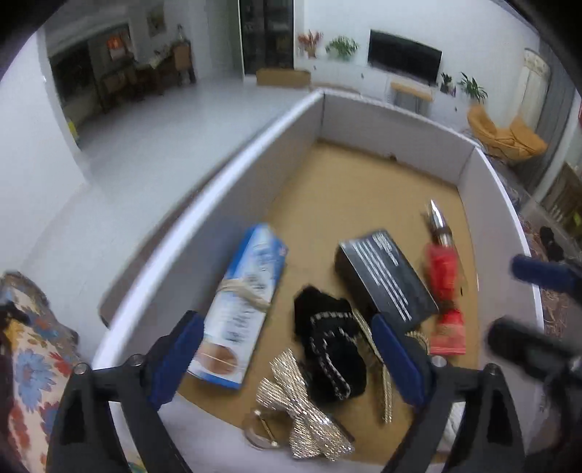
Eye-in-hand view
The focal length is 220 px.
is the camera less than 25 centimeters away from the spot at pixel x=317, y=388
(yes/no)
yes
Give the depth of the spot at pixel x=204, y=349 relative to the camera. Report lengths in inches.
5.6 inches or so.
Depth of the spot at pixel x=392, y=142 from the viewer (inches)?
Estimated at 13.0 inches.
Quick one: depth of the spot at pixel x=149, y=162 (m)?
Maybe 1.466 meters.
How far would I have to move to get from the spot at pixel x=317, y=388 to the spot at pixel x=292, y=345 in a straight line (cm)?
That's roughly 5.0 centimeters.
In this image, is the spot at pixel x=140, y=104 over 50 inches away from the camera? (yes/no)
yes
